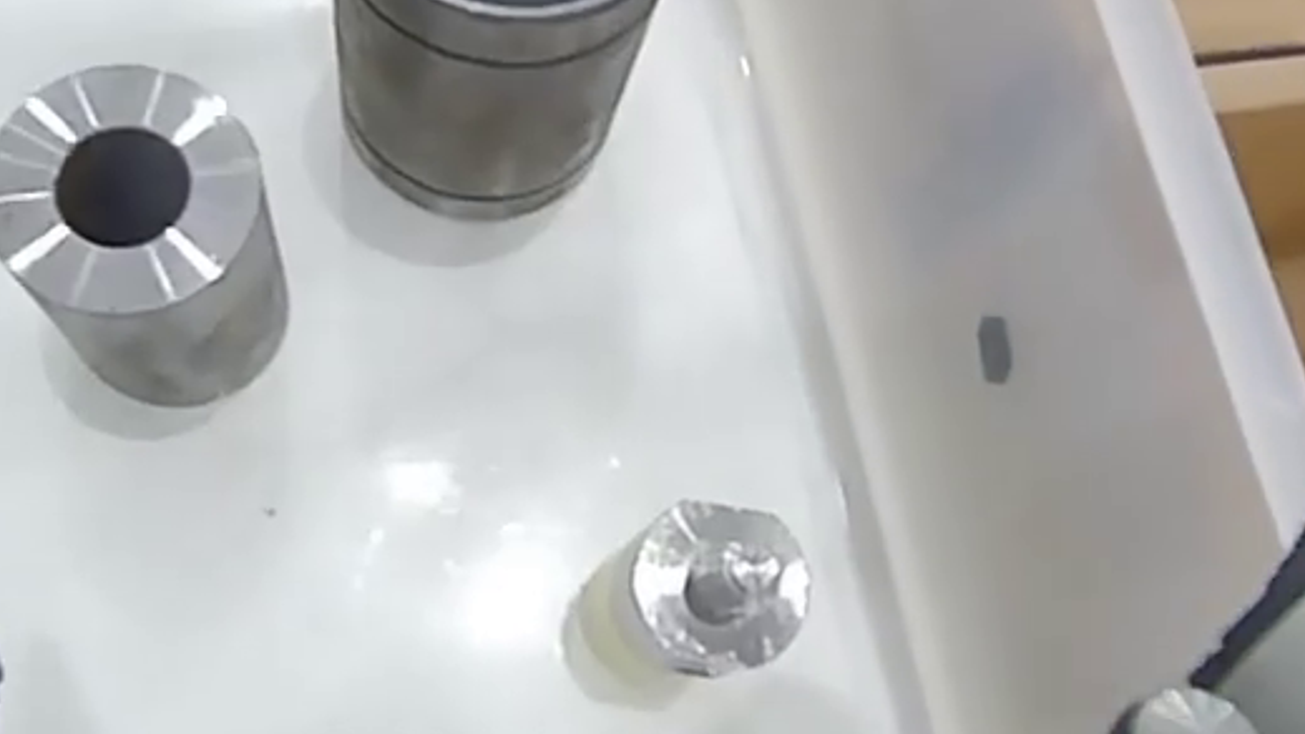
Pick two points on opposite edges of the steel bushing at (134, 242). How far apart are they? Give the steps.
True size ~ 3.6 cm
Edges: (48, 314), (253, 145)
Size in the image = sqrt((253 - 48)**2 + (314 - 145)**2) = 266 px
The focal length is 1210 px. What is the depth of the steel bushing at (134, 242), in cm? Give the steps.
Distance from the camera = focal length * true size / size in the image = 1210 * 3.6 / 266 = 16.4 cm
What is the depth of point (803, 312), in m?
0.227
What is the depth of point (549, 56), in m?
0.170
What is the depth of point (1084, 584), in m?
0.159
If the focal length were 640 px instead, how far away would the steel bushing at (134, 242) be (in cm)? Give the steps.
Distance from the camera = focal length * true size / size in the image = 640 * 3.6 / 266 = 8.7 cm
